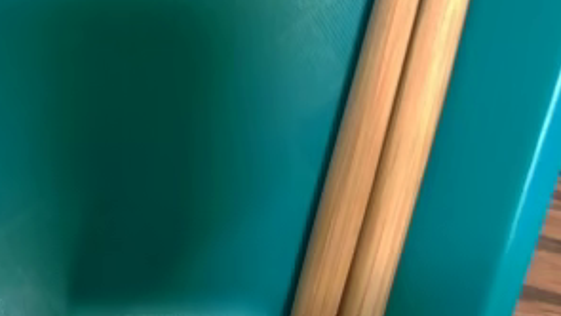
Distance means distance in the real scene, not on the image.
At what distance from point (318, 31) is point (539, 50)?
3.0 centimetres

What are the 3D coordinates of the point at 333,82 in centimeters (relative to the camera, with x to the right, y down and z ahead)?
(0.8, -1.2, 10.1)

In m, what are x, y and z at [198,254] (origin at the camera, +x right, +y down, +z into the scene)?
(-0.014, 0.016, 0.102)

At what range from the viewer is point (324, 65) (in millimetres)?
100

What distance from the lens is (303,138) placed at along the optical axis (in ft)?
0.334

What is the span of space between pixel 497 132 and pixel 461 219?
14 millimetres

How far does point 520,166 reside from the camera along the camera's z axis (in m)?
0.093

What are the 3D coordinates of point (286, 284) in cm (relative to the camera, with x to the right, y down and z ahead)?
(0.1, 2.1, 10.6)

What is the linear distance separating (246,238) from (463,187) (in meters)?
0.034

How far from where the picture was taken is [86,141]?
9.5 centimetres

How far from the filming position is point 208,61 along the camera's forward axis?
0.317 feet

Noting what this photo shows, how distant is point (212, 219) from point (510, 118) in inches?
1.83

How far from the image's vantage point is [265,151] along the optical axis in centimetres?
10.1

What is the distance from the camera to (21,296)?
9.8 cm

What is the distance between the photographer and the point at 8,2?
0.089 metres

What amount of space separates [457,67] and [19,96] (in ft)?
0.223

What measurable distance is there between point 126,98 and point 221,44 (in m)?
0.017

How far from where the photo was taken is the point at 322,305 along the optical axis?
10.4 cm
